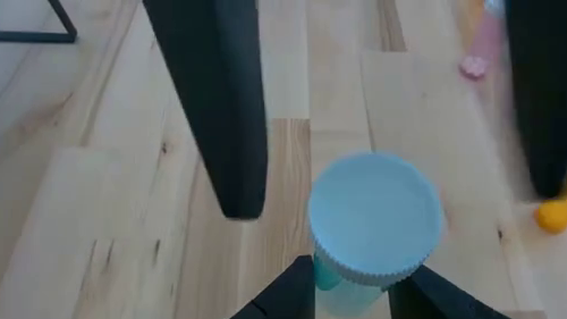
(1) Measure the width of the white cap located at (375,210) from the image.
A) 3 centimeters
B) 1 centimeter
C) 5 centimeters
Solution: A
(2) Give me the depth of the white cap located at (375,210).
A) 13 centimeters
B) 7 centimeters
Solution: B
